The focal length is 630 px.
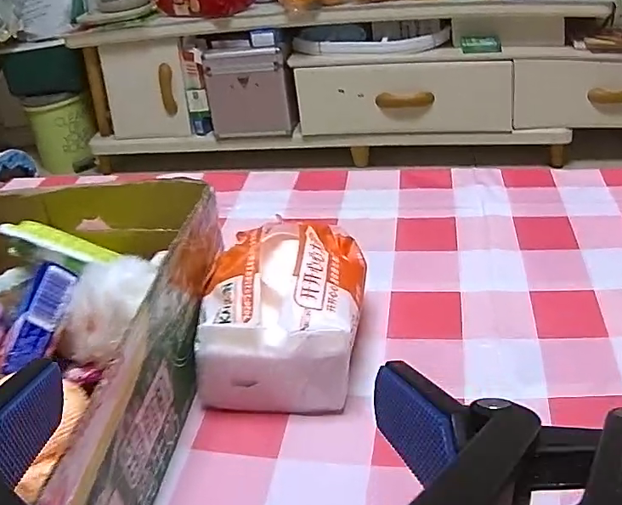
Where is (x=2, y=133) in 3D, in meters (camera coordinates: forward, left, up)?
(1.925, 1.025, 0.397)

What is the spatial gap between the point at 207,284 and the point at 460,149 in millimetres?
1282

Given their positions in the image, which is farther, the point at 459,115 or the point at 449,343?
the point at 459,115

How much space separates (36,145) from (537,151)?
1432 millimetres

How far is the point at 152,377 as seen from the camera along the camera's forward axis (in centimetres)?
31.3

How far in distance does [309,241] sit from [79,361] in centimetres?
16.5

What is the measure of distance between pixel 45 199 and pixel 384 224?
289mm

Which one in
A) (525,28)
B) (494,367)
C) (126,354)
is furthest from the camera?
(525,28)

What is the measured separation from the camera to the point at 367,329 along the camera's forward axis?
443 millimetres

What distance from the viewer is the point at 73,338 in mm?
304

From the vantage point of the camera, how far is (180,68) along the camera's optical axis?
153.4 centimetres

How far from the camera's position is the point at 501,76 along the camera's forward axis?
1.407 metres

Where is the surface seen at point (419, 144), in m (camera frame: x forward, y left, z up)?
(1.517, -0.266, 0.259)

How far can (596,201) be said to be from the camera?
0.554 m

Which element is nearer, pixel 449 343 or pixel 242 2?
pixel 449 343

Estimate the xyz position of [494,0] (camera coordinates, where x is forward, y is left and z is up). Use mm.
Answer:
(1334, -437, 564)

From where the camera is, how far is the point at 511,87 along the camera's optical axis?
1420 mm

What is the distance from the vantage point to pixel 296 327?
1.159 ft

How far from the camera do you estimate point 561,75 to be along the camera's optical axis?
1.384 meters

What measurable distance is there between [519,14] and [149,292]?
133.9cm

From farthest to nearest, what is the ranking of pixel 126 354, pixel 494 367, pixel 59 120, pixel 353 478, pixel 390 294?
pixel 59 120 → pixel 390 294 → pixel 494 367 → pixel 353 478 → pixel 126 354

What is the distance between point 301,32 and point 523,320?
4.176 ft
